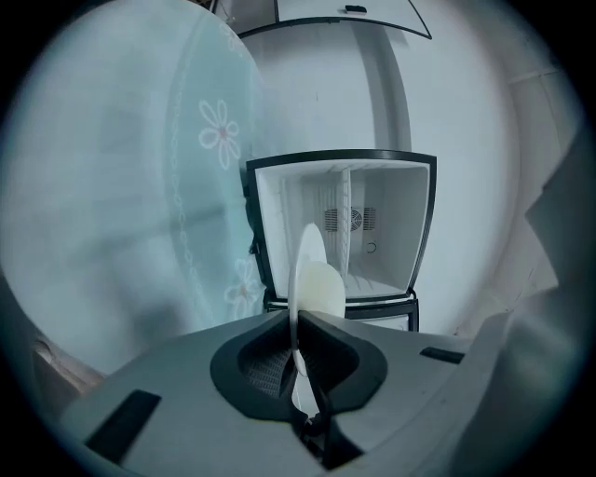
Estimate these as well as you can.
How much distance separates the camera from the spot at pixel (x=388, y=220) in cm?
43.9 cm
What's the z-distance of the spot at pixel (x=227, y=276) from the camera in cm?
25.3 cm
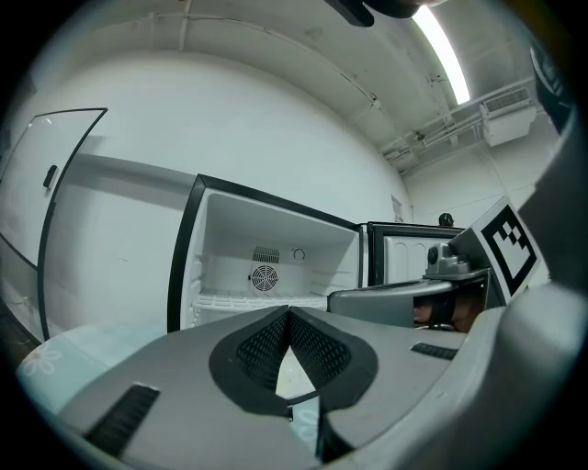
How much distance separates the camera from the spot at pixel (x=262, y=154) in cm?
78.3 cm
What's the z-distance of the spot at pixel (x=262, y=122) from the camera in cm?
83.5 cm
